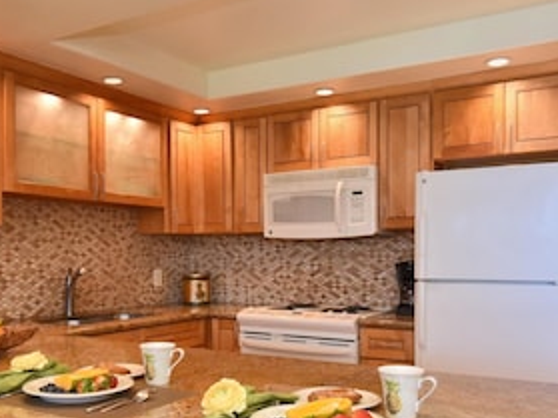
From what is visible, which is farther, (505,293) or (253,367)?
(505,293)

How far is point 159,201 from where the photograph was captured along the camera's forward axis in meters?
3.92

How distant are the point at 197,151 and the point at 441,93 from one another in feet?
5.41

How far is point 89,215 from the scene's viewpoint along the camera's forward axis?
3814 millimetres

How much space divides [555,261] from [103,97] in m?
2.53

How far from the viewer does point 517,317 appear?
9.07 ft

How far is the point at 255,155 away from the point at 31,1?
185 centimetres

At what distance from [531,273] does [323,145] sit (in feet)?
4.93

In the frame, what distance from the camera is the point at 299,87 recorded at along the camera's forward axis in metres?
3.57

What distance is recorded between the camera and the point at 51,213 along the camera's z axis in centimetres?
357

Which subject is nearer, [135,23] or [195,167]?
[135,23]

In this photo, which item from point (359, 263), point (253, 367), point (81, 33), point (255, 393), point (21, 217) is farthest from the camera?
point (359, 263)

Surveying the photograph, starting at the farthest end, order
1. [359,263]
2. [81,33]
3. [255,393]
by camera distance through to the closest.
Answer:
[359,263] → [81,33] → [255,393]

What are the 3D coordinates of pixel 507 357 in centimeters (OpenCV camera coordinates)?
(105, 69, 276)

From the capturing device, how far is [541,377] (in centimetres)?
269

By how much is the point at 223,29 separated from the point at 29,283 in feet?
5.70

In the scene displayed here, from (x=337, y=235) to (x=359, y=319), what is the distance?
0.53 metres

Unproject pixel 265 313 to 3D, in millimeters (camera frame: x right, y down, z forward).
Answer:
(-86, 628, 3590)

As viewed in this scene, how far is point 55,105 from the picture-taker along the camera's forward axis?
327 centimetres

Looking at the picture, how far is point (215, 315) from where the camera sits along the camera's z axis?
3.81 m

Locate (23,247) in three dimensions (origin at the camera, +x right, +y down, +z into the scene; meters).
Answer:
(-1.42, 0.22, 3.37)

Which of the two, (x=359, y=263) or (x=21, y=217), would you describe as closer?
(x=21, y=217)

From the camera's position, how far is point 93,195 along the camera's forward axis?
3424mm
